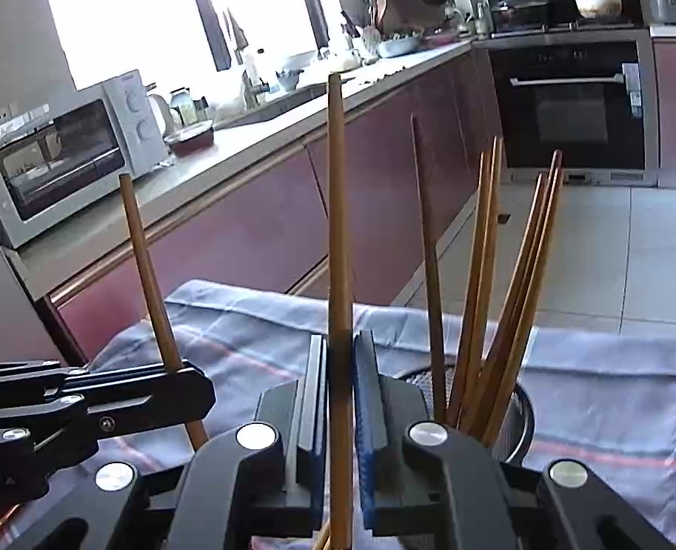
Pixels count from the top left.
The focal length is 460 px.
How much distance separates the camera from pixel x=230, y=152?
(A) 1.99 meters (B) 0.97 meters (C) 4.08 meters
B
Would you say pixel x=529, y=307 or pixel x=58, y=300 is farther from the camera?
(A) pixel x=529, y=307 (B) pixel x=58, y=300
B
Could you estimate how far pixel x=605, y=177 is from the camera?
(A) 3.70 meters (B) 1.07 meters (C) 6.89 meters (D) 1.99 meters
D
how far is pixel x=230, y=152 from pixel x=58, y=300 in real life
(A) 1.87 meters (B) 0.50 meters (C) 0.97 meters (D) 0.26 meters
B
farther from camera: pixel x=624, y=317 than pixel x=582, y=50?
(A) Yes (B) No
B
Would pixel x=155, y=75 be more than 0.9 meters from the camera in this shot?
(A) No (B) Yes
B
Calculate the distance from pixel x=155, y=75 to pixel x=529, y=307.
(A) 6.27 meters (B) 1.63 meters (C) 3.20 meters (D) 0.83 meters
B
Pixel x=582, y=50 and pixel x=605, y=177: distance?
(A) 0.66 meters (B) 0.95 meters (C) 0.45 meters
A
